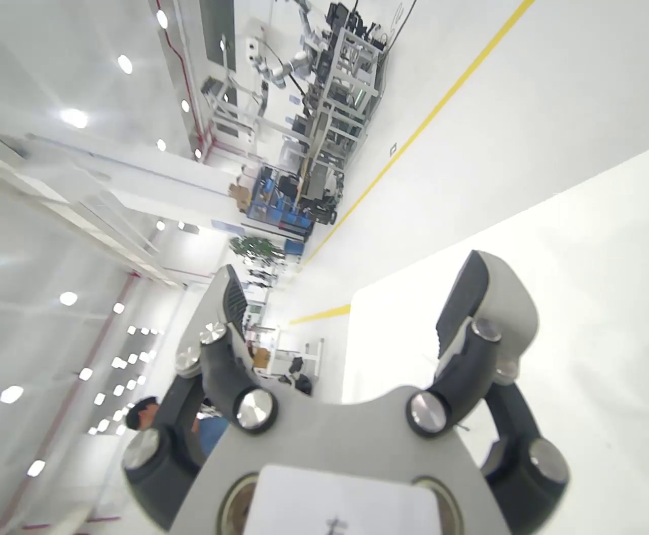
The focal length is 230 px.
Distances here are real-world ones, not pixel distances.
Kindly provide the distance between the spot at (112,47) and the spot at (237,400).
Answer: Roughly 651.1 centimetres
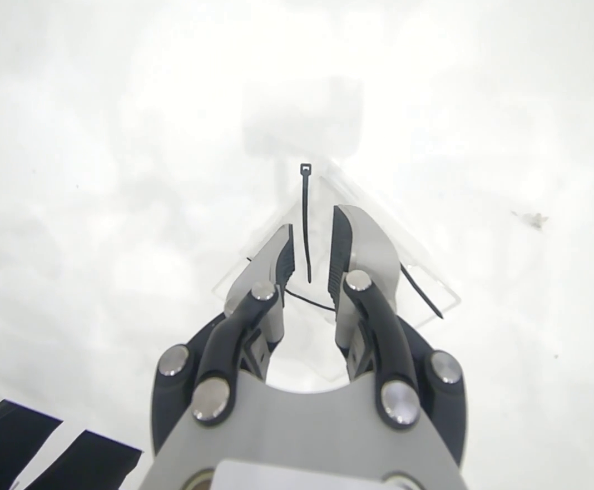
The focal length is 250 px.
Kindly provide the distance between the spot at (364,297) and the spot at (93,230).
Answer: Roughly 20.7 centimetres
